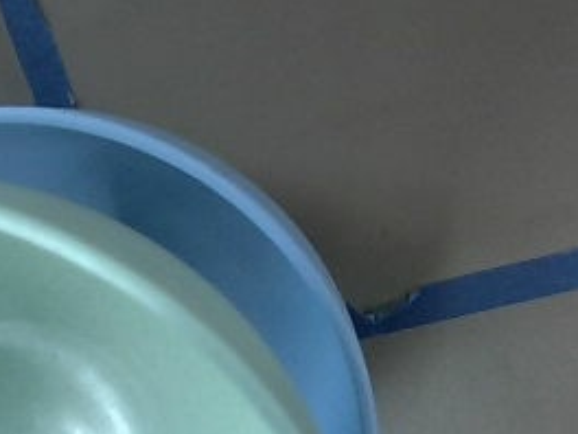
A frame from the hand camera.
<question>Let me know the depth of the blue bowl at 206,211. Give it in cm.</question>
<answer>The depth is 22.3cm.</answer>
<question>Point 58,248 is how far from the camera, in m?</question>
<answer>Close to 0.144m.</answer>
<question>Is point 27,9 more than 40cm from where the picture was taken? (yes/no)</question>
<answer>No.</answer>
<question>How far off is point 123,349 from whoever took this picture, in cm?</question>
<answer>Roughly 17.3cm.</answer>
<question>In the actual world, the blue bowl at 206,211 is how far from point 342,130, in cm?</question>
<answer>3.8cm</answer>
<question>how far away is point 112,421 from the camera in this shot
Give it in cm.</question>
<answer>Depth: 18.3cm.</answer>
